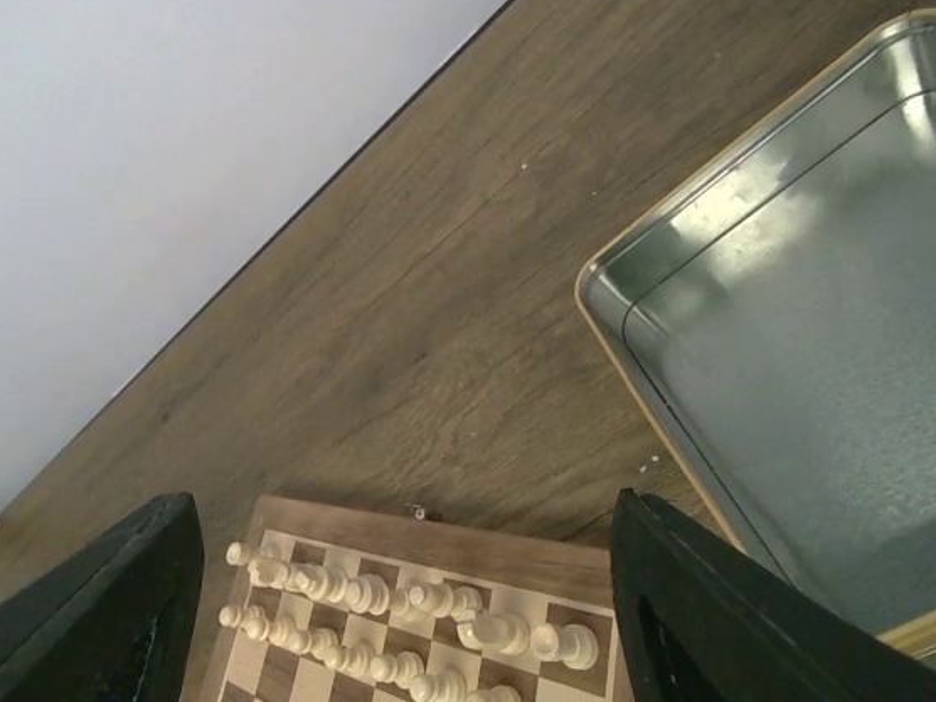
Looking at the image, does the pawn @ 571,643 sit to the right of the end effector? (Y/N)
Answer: Y.
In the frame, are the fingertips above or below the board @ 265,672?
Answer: Above.
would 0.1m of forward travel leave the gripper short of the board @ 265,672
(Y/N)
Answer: Y.
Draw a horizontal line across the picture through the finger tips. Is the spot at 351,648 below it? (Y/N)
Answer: Y.
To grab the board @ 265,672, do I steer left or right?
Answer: left
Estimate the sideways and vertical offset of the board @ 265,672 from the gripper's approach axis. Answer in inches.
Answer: left: 3.2 and down: 11.7
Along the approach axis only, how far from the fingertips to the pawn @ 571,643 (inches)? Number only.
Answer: 4.4
